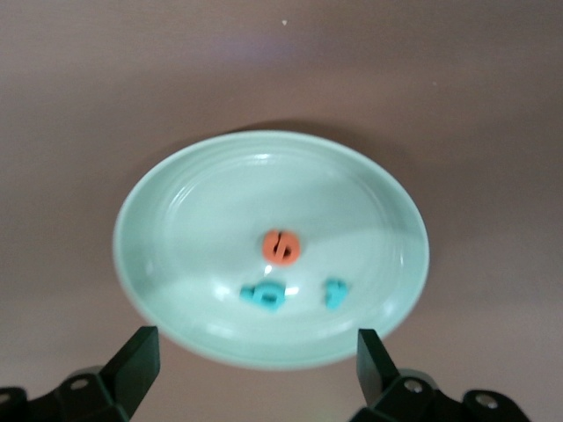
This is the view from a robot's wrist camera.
1. Tell me if the tool tip is pointed at the green plate @ (198, 272) with no more than 0.03 m of miss.
A: Yes
B: No
B: No
2. The green plate @ (198, 272) — how far ahead of the fingertips along the approach axis?
A: 0.029 m
B: 0.042 m
C: 0.087 m
D: 0.061 m
C: 0.087 m
